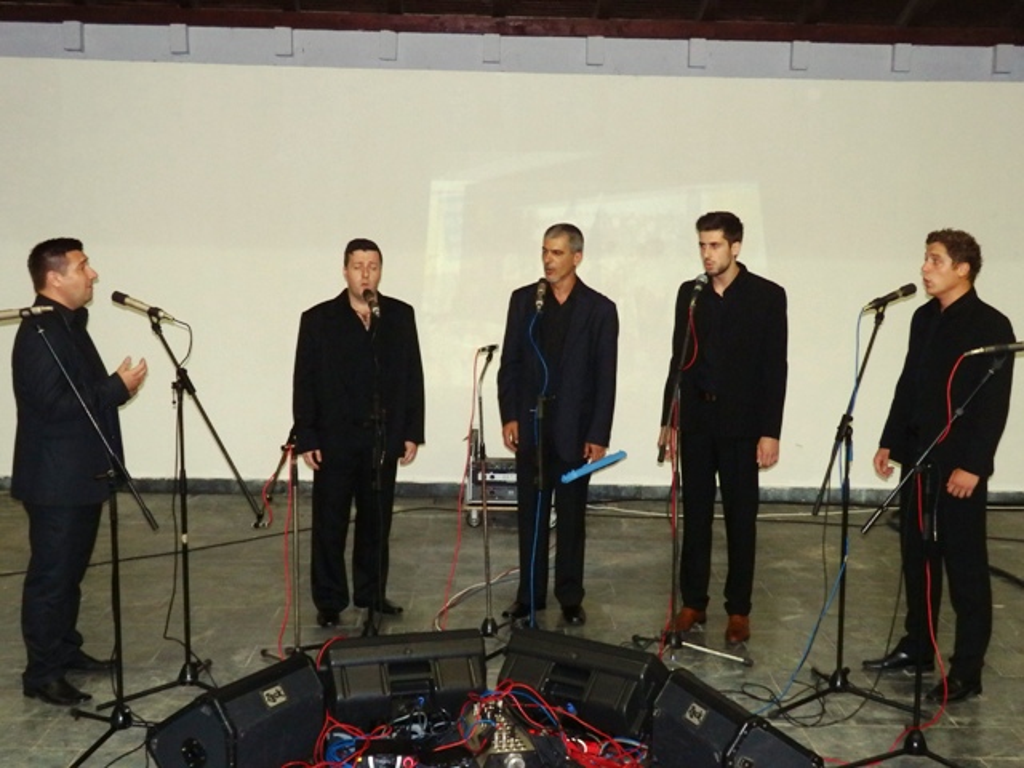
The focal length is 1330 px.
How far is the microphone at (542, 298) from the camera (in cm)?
568.0
